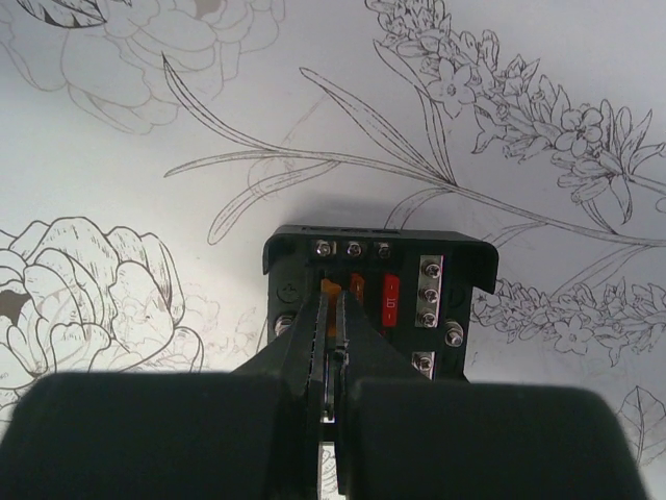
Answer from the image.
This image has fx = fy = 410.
From where the picture was taken, the spot at pixel (146, 400) is about 3.3 centimetres away.
From the lens, the spot at pixel (610, 49) is about 17.5 centimetres away.
Relative to the camera, the spot at pixel (190, 109) sits at a depth of 16.9 centimetres.
Seen from the camera, the spot at pixel (72, 253) lies at a depth of 17.6 centimetres.
